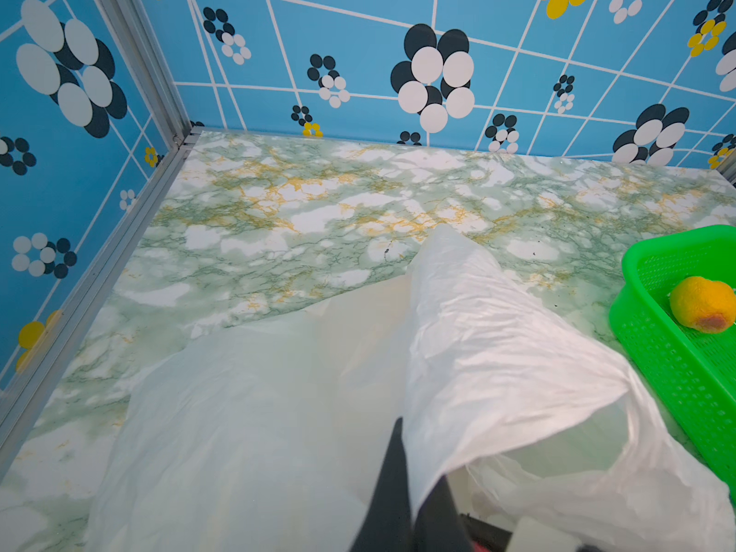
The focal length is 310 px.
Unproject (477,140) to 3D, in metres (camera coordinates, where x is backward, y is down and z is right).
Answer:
(-0.603, -0.265, 0.230)

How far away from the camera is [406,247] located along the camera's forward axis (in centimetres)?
44.3

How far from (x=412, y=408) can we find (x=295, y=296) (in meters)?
0.328

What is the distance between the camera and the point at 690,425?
29.4cm

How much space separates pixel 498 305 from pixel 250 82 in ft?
1.968

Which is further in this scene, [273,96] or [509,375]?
[273,96]

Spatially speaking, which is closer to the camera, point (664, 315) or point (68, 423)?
point (664, 315)

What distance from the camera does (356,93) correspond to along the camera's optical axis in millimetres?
550

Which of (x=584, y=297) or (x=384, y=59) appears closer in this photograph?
(x=584, y=297)

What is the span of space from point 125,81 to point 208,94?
10.9 centimetres

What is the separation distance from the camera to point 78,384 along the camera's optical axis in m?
0.341

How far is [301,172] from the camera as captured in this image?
1.721 feet

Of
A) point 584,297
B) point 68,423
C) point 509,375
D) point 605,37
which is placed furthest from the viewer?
point 605,37

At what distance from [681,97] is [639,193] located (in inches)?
7.88

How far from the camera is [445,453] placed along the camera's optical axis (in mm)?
73

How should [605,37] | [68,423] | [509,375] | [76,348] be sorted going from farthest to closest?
[605,37], [76,348], [68,423], [509,375]

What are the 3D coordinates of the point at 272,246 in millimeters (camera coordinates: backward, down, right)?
(-438, -40, -126)

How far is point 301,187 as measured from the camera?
503mm

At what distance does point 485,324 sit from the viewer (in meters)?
0.098

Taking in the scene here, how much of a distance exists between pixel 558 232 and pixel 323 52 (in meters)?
0.479

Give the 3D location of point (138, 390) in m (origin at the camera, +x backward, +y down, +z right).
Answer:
(-0.333, 0.100, -0.213)

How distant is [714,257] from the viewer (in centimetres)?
37.1

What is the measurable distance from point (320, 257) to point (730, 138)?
910 mm
